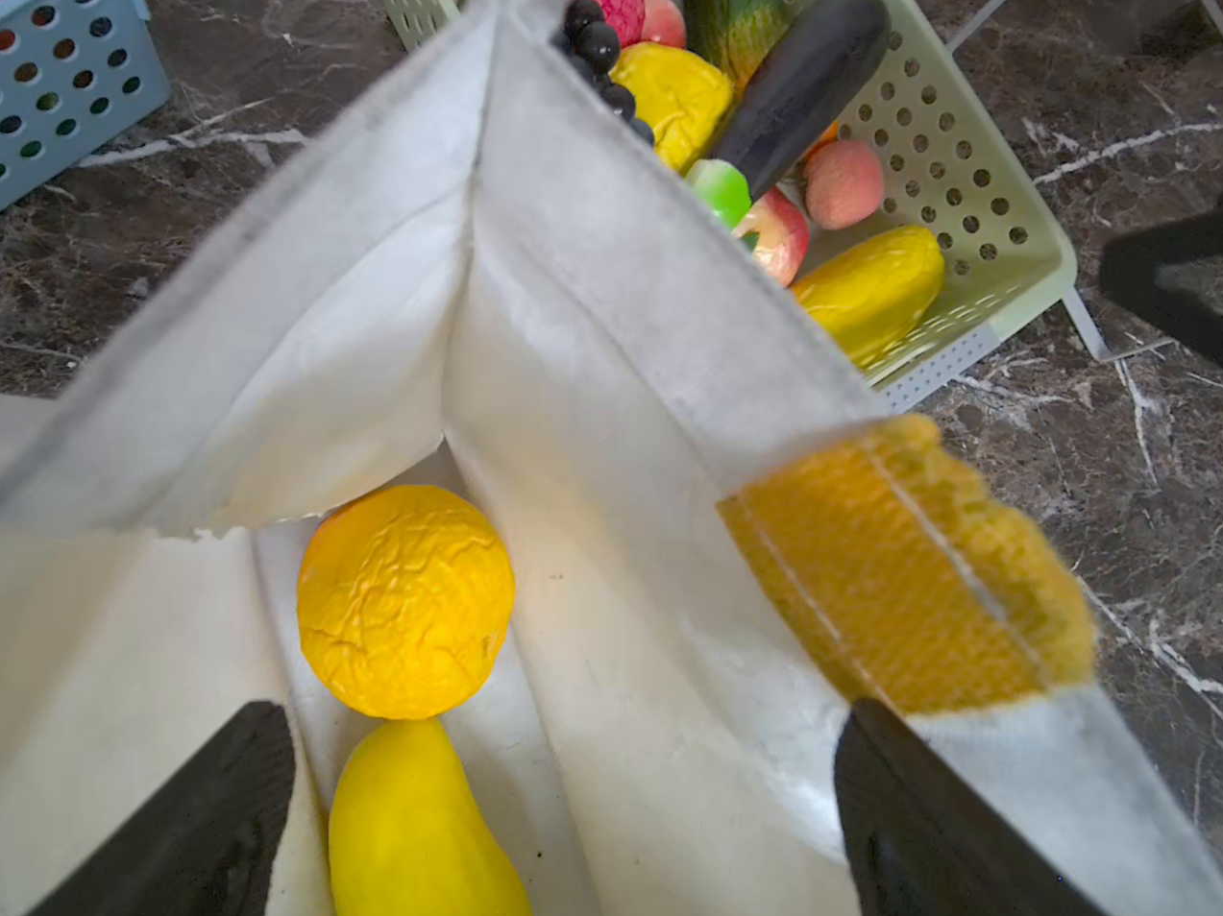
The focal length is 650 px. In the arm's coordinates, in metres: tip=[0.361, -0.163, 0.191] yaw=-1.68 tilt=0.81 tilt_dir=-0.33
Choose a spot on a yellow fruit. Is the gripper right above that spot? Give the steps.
Yellow fruit: pixel (420, 847)
Going straight down, the gripper lands at: (469, 673)
Error right in the picture ≈ -0.012 m
Error up in the picture ≈ -0.048 m
Picture right, in the arm's axes = (cos(yaw), sin(yaw)) = (cos(-1.68), sin(-1.68)) = (-0.109, -0.994)
Picture up, in the arm's axes = (-sin(yaw), cos(yaw)) = (0.994, -0.109)
Move = error right · picture right + error up · picture up = -0.012 · (-0.109, -0.994) + (-0.048) · (0.994, -0.109) = (-0.046, 0.017) m
New position = tip + move = (0.361, -0.163) + (-0.046, 0.017) = (0.315, -0.146) m
Length of the move = √((-0.046)² + 0.017²) = 0.049 m
Lined up (within 0.02 m)? 0.049 ≥ 0.02, so no
